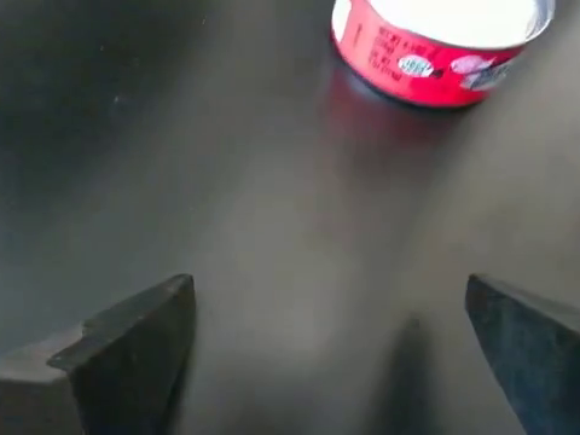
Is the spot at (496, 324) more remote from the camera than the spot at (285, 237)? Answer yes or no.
no
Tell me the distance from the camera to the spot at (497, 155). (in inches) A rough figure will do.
6 inches
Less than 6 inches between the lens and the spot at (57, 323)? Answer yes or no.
yes
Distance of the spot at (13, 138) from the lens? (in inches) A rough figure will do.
5 inches
